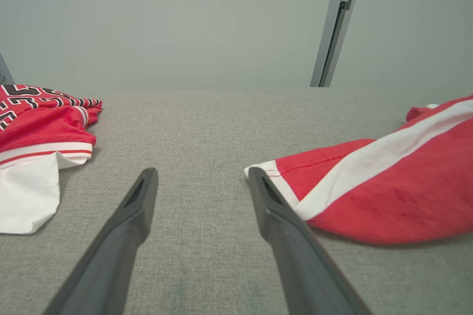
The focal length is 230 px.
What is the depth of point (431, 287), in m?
0.144
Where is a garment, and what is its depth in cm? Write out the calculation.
Location: (406, 187)
Opposite edges: (381, 138), (415, 241)
Size in pixels = sqrt((415 - 381)**2 + (241 - 138)**2) = 108 px
Actual size ~ 8.4 cm
Depth = focal length * actual size / size in pixels = 230 * 8.4 / 108 = 17.9 cm
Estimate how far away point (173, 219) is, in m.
0.190
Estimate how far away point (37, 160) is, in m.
0.222
